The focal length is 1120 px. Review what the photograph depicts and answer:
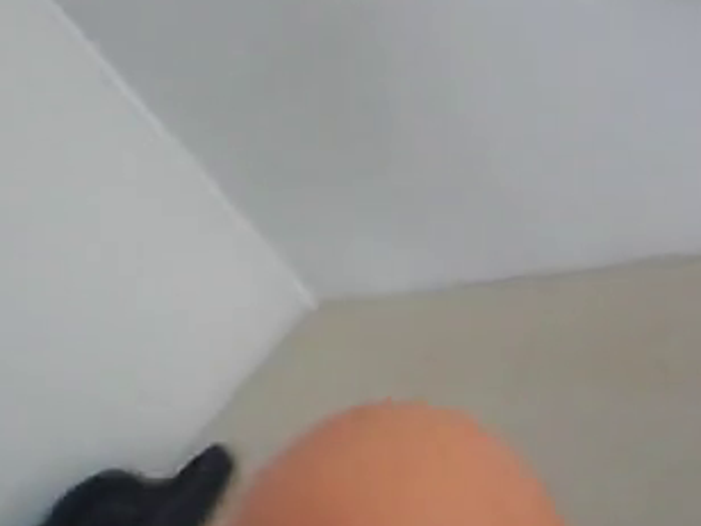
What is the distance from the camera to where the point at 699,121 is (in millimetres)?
537

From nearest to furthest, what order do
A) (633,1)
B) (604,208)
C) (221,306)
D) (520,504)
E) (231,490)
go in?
1. (520,504)
2. (633,1)
3. (604,208)
4. (231,490)
5. (221,306)

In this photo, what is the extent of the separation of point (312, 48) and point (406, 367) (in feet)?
0.700

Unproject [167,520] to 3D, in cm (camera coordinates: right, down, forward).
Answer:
(-11.8, 16.7, 72.3)

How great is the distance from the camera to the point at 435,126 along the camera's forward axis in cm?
66.2

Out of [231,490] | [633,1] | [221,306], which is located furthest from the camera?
[221,306]

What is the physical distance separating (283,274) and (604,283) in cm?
33.3

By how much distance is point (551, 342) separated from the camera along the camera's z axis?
0.637 meters

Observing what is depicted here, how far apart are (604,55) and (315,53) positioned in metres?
0.200

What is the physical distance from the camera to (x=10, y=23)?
2.661 ft

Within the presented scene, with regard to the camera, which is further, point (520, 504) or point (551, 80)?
point (551, 80)

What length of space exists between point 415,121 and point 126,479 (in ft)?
1.070

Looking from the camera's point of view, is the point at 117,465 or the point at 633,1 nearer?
the point at 633,1

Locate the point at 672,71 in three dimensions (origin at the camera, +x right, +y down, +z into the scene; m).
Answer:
(0.150, -0.089, 0.526)

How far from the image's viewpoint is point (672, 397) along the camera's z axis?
1.703 ft

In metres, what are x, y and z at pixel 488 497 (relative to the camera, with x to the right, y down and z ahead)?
(0.013, 0.022, 0.103)

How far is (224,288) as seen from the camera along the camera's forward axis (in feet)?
2.917

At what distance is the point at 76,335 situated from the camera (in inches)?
31.99

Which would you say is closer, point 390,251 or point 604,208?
point 604,208

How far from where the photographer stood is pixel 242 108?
77.6cm

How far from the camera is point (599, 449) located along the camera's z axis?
1.710ft

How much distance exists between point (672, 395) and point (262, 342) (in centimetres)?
44.3

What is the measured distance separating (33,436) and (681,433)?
475 mm
